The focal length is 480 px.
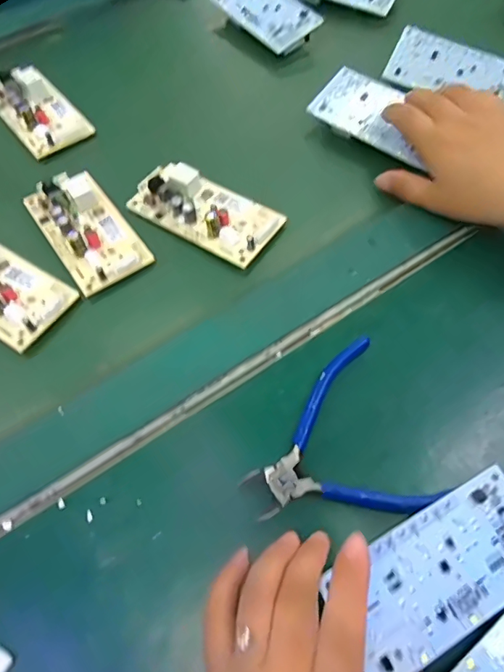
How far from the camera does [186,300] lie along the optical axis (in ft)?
1.128

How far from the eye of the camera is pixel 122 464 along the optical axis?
11.00 inches

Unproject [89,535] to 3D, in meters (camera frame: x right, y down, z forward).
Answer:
(-0.089, 0.110, 0.262)

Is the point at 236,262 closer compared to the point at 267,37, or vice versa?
the point at 236,262

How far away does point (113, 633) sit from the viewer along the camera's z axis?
0.243 m

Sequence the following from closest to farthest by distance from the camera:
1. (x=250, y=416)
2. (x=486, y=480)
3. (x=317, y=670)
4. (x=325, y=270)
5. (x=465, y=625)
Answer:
(x=317, y=670)
(x=465, y=625)
(x=486, y=480)
(x=250, y=416)
(x=325, y=270)

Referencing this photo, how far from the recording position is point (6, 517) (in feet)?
0.878

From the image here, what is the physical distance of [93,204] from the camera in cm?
37.7

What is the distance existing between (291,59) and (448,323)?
0.302m

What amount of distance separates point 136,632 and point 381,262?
267 mm

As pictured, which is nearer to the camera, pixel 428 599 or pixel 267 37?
pixel 428 599

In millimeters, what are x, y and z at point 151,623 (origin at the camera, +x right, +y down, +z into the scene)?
(-52, 150, 246)

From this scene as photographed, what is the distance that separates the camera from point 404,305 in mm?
324

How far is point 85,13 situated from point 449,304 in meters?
0.479

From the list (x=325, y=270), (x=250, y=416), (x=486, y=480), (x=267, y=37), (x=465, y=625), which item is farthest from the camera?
(x=267, y=37)

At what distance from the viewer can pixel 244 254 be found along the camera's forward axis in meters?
0.343

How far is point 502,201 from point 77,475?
310mm

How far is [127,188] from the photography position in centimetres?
39.1

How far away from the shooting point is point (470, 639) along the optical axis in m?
0.219

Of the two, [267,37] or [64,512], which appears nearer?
[64,512]

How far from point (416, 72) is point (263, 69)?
0.455 feet

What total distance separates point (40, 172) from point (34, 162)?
0.013 metres

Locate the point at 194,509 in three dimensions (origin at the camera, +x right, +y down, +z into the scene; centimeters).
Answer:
(-3.2, 9.8, 26.8)
